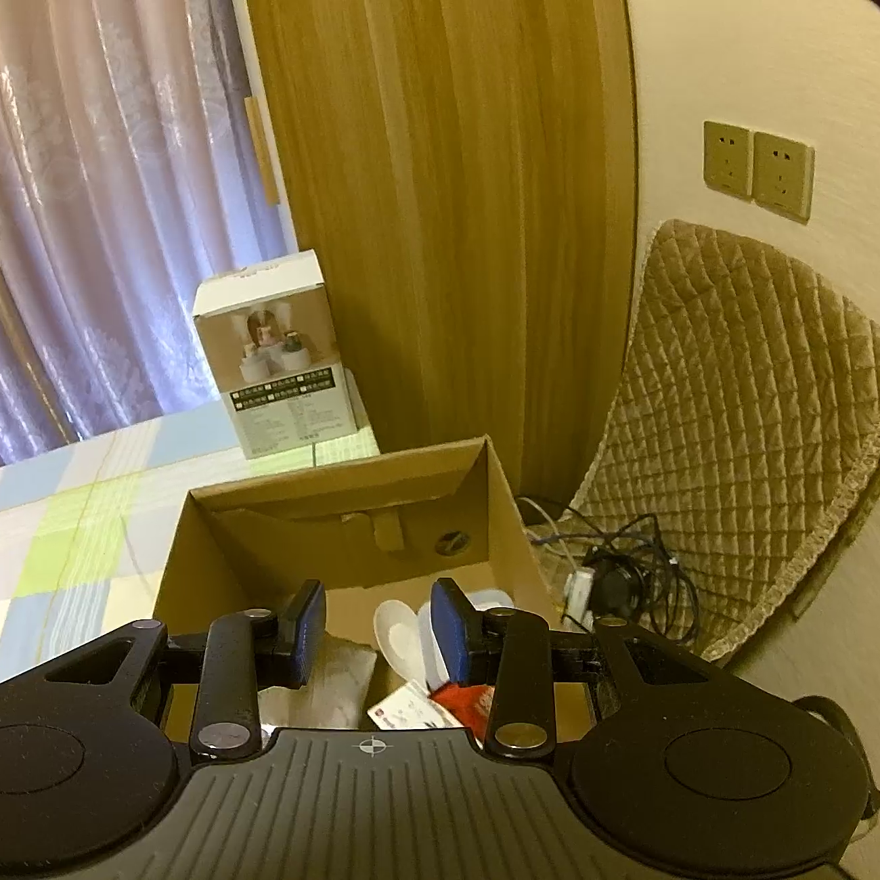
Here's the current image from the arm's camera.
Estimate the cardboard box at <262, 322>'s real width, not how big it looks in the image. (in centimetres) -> 12.9 cm
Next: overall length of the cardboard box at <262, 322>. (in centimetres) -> 20.7 cm
